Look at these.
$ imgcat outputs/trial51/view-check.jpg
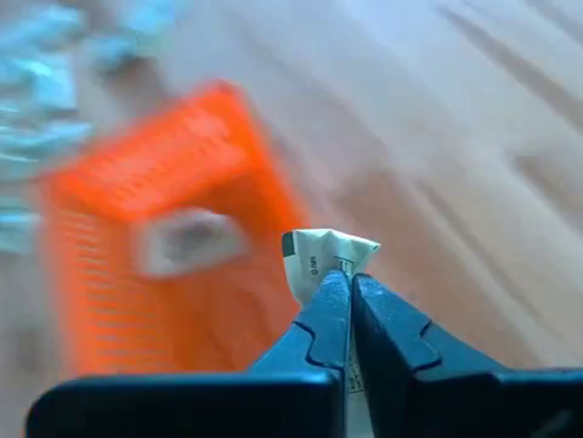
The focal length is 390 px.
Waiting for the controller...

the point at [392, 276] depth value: 203 mm
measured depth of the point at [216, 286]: 224 mm
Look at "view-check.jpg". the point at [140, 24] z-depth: 318 mm
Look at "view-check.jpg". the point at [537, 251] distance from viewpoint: 189 mm
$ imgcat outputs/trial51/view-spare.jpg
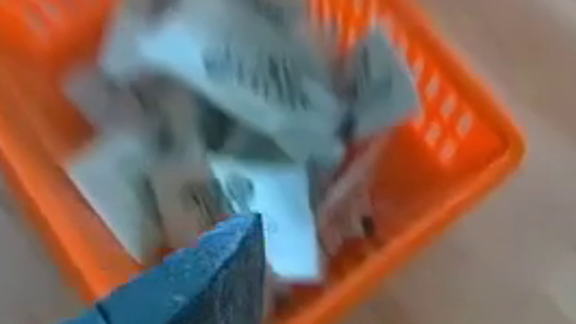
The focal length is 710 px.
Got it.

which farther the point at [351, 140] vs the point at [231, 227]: the point at [351, 140]
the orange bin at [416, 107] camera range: 205 mm
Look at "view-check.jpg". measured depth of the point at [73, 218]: 197 mm
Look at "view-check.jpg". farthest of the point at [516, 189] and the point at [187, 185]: the point at [187, 185]
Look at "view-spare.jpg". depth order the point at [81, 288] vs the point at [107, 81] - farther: the point at [107, 81]
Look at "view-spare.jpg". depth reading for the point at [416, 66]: 200 mm
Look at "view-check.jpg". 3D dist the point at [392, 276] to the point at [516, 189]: 81 mm
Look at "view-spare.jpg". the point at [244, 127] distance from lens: 213 mm
